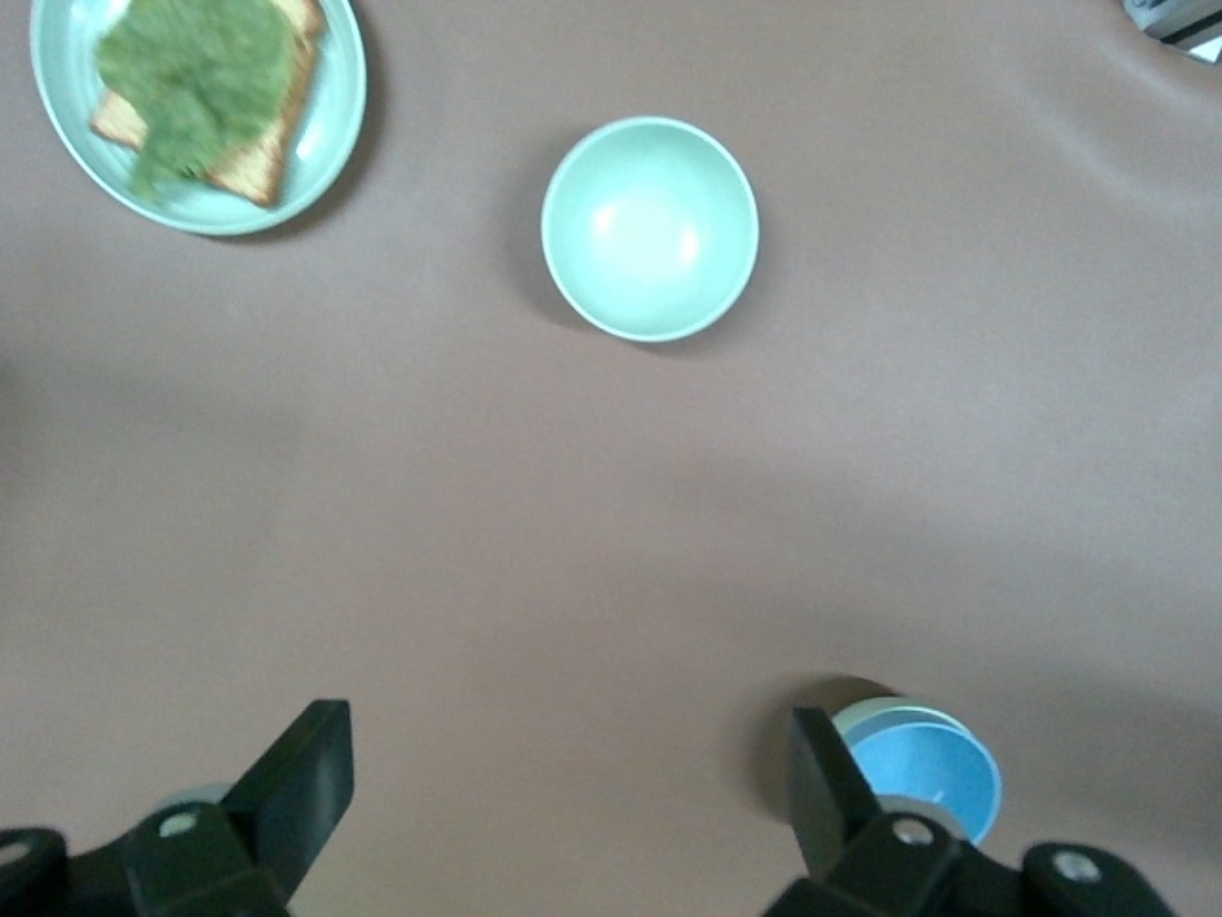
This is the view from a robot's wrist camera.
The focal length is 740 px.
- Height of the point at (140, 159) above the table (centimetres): 3.3
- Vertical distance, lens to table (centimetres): 53.5
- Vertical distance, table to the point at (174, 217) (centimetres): 1.9
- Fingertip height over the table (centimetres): 38.3
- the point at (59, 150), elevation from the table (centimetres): 0.0
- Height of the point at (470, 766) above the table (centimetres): 0.0
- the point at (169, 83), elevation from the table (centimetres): 3.0
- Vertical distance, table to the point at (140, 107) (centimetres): 2.9
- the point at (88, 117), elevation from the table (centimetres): 1.6
